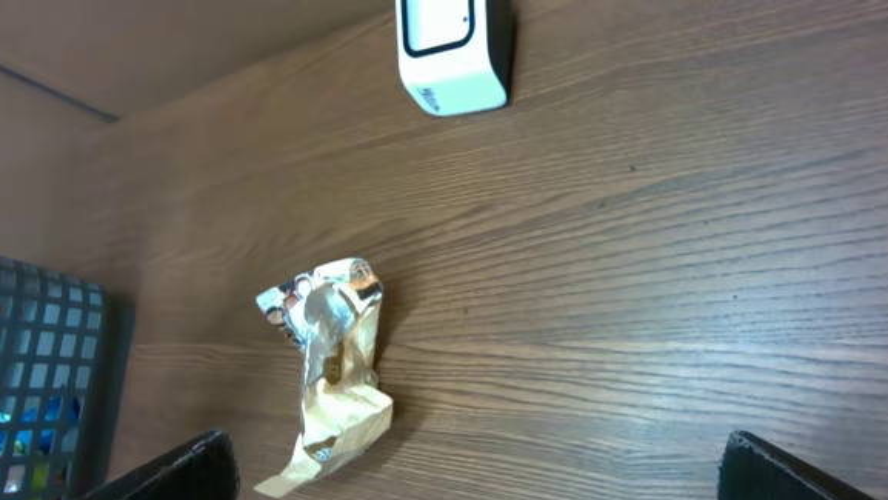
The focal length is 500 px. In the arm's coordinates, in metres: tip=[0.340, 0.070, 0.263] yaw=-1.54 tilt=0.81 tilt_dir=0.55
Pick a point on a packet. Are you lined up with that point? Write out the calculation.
Packet: at (334, 377)
Where the gripper would land if lowered vertically: (667, 420)
Offset right in the picture ≈ -0.245 m
Offset up in the picture ≈ 0.031 m
Picture right, in the arm's axes = (cos(yaw), sin(yaw)) = (cos(-1.54), sin(-1.54)) = (0.031, -1.000)
Picture up, in the arm's axes = (-sin(yaw), cos(yaw)) = (1.000, 0.031)
Move = offset right × picture right + offset up × picture up = -0.245 × (0.031, -1.000) + 0.031 × (1.000, 0.031) = (0.023, 0.246) m
Target = tip + move = (0.340, 0.070) + (0.023, 0.246) = (0.363, 0.316) m
Length of the move = √(0.023² + 0.246²) = 0.247 m
Lined up (within 0.02 m)? 0.247 ≥ 0.02, so no
